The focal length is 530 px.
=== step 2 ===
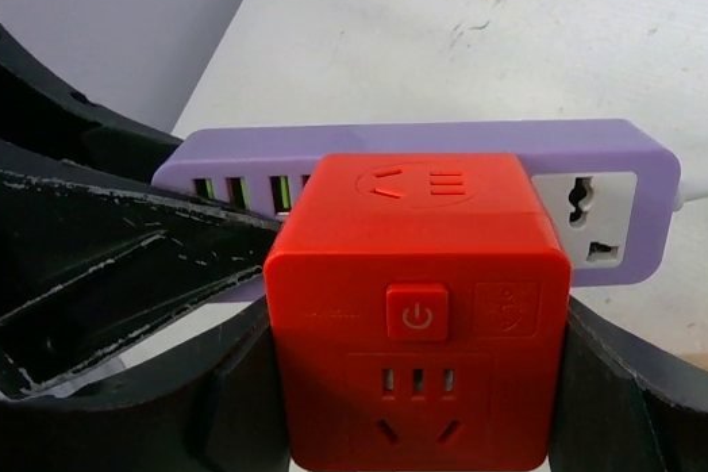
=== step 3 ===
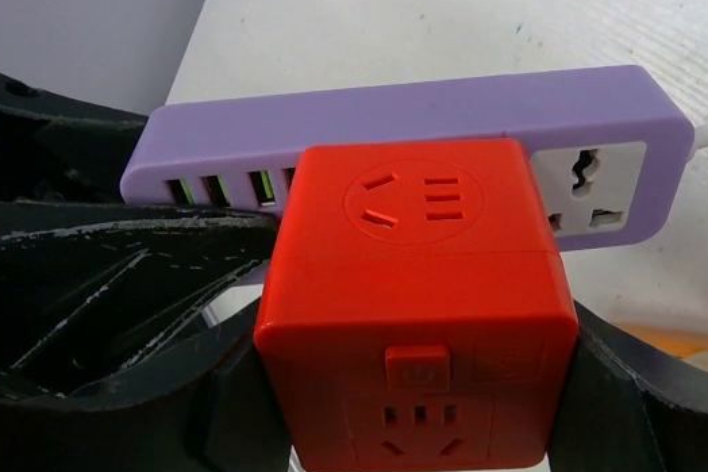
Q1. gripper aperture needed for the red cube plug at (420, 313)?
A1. Probably around 0.056 metres.

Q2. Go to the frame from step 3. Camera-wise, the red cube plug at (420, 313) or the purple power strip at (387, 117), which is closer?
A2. The red cube plug, by the look of it.

